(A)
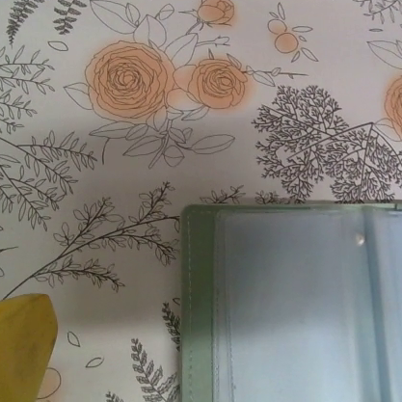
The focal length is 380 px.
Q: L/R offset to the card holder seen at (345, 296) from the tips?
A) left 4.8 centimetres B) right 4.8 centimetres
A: B)
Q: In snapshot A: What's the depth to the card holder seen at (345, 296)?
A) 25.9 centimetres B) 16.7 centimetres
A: B)
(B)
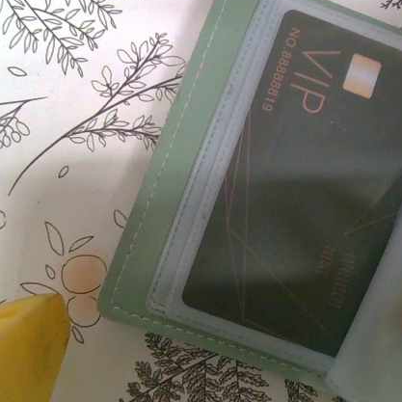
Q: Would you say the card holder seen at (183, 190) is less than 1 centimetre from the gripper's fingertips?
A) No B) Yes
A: A)
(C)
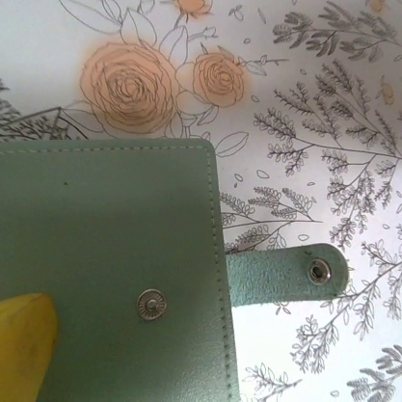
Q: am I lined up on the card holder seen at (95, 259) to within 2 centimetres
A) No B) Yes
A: A)
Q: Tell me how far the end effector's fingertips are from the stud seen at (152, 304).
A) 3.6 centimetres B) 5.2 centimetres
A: A)
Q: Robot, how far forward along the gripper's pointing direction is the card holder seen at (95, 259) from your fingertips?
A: 2.0 centimetres
